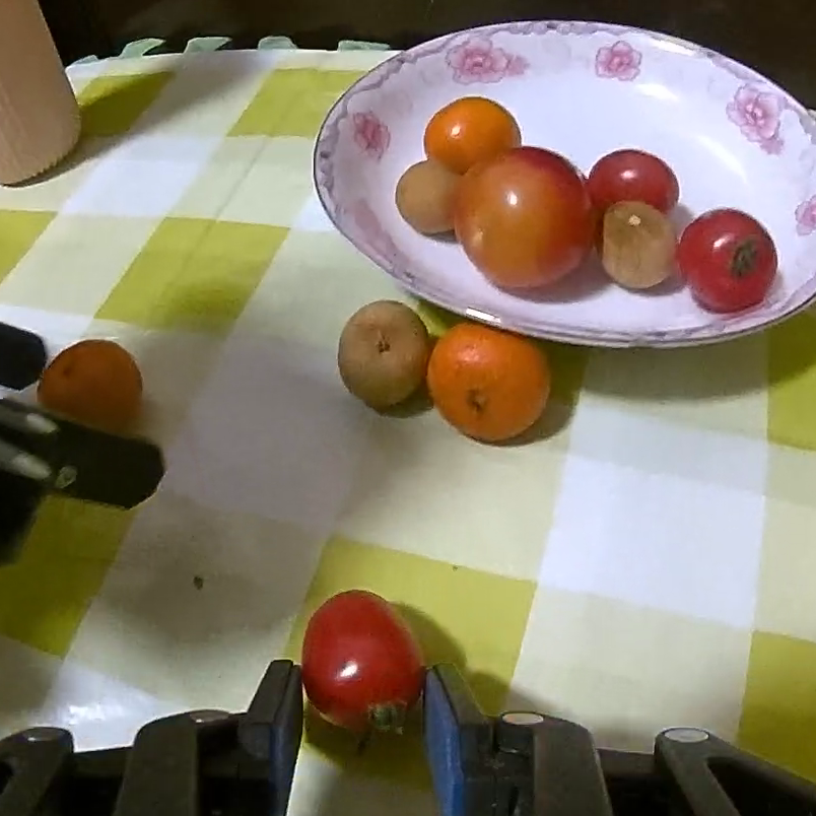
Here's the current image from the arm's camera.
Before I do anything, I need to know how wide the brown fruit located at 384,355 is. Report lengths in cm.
2.5cm.

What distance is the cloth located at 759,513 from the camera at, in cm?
18.6cm.

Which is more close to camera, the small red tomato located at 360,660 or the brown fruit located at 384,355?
The small red tomato.

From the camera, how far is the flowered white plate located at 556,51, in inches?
10.5in.

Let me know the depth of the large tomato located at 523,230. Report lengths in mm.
202mm.

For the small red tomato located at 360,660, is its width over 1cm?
Yes.

